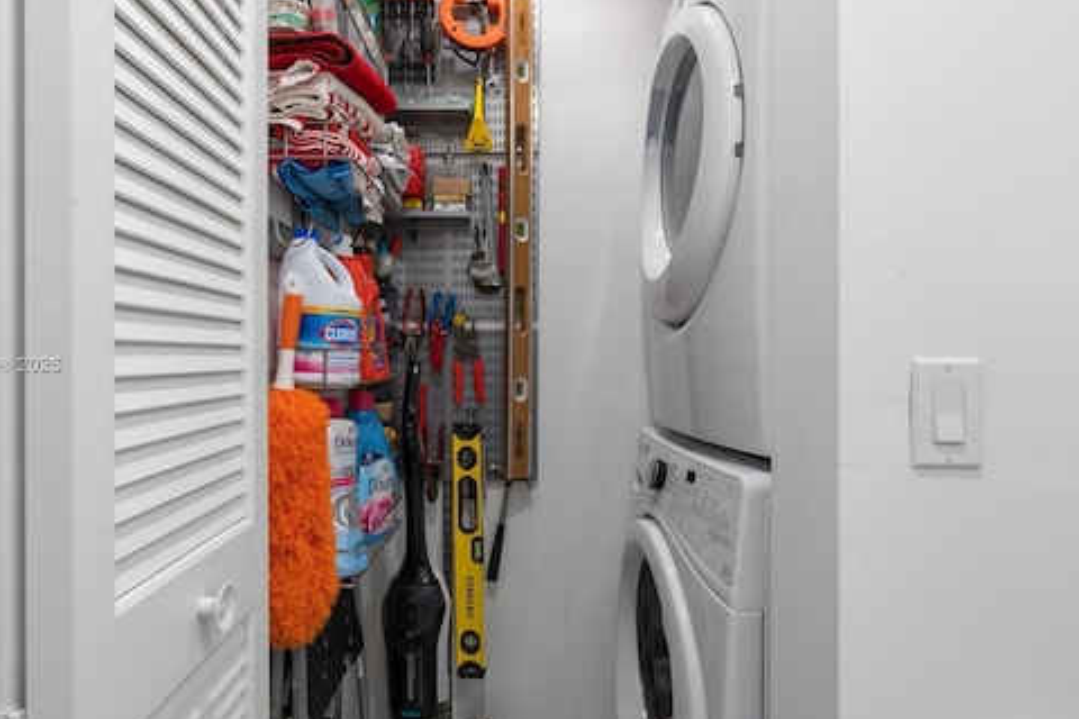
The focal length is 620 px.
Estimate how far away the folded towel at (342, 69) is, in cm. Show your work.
Edges: (269, 43), (396, 97)
True size across the view: about 24.0 cm
Apparent size = sqrt((396 - 269)^2 + (97 - 43)^2) = 138 px
Distance = focal length * true size / apparent size = 620 * 24.0 / 138 = 107.8 cm
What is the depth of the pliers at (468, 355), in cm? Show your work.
Edges: (460, 313), (463, 408)
True size across the view: about 26.6 cm
Apparent size = sqrt((463 - 460)^2 + (408 - 313)^2) = 95 px
Distance = focal length * true size / apparent size = 620 * 26.6 / 95 = 173.6 cm
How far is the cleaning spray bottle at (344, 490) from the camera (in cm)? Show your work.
Edges: (336, 398), (352, 579)
True size across the view: about 33.6 cm
Apparent size = sqrt((352 - 336)^2 + (579 - 398)^2) = 182 px
Distance = focal length * true size / apparent size = 620 * 33.6 / 182 = 114.5 cm
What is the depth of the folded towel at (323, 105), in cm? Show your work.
Edges: (268, 105), (394, 125)
True size across the view: about 21.5 cm
Apparent size = sqrt((394 - 268)^2 + (125 - 105)^2) = 128 px
Distance = focal length * true size / apparent size = 620 * 21.5 / 128 = 104.1 cm
